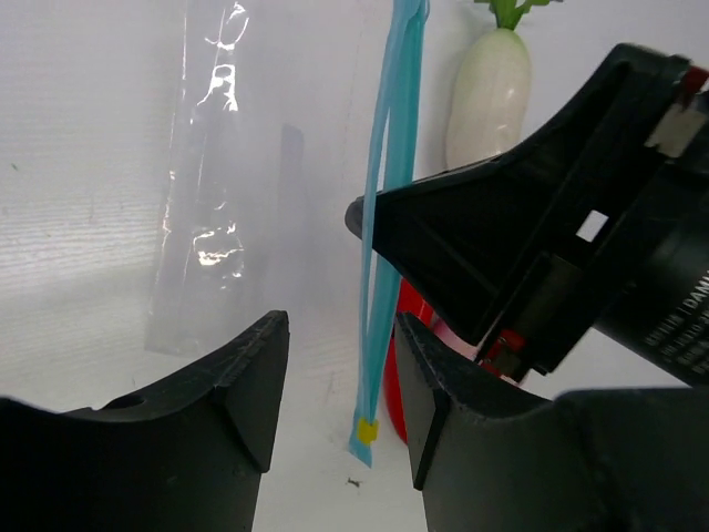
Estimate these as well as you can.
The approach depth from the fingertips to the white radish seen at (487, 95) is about 0.222 m.
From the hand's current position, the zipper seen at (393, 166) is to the right.
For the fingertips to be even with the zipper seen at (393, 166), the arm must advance 0.059 m.
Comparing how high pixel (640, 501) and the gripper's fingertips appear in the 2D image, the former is lower.
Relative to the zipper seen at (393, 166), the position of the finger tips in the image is lower.
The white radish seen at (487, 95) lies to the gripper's right.
